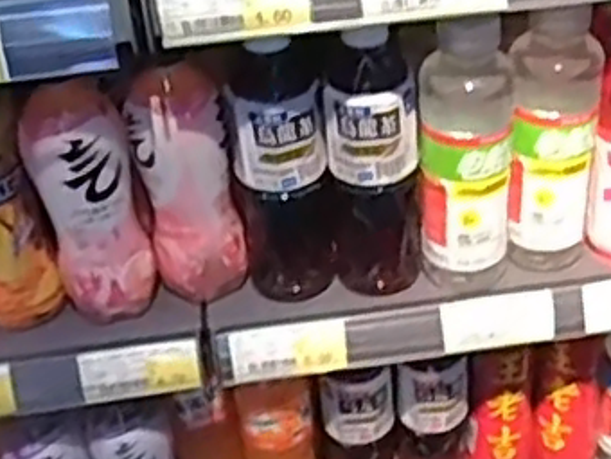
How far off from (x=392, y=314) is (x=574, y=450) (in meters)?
0.29

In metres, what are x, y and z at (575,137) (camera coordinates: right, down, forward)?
(0.184, -0.063, 0.672)

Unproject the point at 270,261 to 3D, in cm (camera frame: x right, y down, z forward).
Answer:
(-2.6, 2.4, 74.9)

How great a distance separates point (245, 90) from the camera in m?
0.66

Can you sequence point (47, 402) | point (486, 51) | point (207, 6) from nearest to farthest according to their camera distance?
1. point (207, 6)
2. point (486, 51)
3. point (47, 402)

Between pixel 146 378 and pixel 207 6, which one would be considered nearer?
pixel 207 6

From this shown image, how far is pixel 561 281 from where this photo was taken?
73.3 centimetres

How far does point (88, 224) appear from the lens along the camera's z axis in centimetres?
68.5

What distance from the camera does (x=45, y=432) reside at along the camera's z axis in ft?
2.66

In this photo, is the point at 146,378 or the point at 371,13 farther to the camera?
the point at 146,378

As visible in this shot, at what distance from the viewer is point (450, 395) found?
2.753 feet

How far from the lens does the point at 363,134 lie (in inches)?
25.91

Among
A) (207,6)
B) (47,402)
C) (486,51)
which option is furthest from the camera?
(47,402)

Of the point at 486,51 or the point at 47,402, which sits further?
the point at 47,402

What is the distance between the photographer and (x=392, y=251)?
0.73 m

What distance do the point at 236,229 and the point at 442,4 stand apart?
9.74 inches

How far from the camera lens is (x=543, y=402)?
889 millimetres

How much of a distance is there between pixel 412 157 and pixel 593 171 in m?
0.14

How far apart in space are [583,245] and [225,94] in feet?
0.99

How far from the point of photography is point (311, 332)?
0.74 m

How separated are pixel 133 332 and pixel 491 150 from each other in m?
0.29

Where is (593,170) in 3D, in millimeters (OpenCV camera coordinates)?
(209, -43, 712)

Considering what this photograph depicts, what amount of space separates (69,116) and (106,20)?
0.382ft
